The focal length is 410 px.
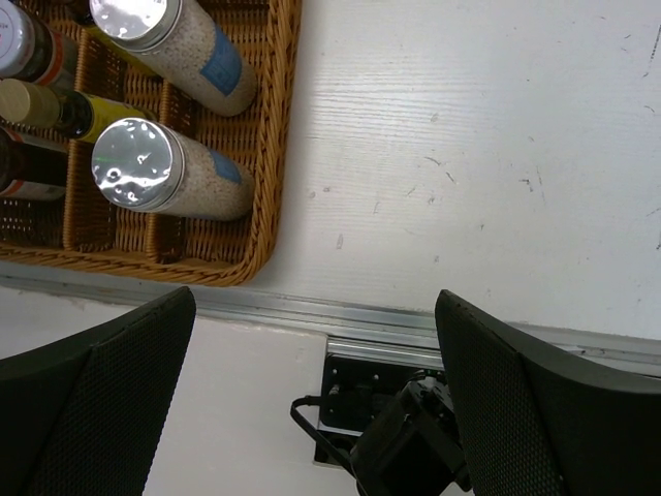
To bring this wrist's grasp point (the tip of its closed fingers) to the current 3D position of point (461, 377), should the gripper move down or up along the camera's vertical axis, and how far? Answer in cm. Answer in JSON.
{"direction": "down", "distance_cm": 2.0}

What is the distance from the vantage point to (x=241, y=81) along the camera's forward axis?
0.35 metres

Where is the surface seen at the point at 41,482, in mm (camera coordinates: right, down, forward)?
(-54, 43, 75)

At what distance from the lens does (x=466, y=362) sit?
0.380ft

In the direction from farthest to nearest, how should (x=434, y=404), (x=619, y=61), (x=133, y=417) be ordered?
(x=619, y=61) > (x=434, y=404) > (x=133, y=417)

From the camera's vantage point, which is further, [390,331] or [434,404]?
[390,331]

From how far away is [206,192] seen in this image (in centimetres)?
29.2

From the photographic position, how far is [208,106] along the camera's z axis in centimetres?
36.9

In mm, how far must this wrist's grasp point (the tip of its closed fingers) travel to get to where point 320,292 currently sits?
244

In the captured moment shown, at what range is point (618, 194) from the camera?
34.6 centimetres

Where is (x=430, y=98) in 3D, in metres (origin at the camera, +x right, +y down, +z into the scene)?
(0.091, -0.142, 0.369)

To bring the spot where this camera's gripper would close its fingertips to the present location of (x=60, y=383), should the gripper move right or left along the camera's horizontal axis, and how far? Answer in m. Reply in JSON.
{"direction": "left", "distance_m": 0.045}

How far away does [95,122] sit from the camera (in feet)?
1.02

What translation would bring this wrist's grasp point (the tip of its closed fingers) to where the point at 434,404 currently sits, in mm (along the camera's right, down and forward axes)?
(73, 80, 109)

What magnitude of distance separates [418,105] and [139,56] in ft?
0.76

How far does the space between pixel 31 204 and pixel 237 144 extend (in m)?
0.23

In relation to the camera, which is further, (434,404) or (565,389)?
(434,404)

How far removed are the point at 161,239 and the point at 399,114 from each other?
0.25 m

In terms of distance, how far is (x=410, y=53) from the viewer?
1.215 ft

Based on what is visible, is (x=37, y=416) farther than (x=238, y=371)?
No

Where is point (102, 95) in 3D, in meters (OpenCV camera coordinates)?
(-0.221, -0.154, 0.388)

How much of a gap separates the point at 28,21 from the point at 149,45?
0.527ft

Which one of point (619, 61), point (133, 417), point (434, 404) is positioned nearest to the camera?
point (133, 417)

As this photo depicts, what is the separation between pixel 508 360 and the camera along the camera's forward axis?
89 mm

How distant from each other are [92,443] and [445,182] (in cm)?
34.1

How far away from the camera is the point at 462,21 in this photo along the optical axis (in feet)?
1.19

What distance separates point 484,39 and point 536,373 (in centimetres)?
36.8
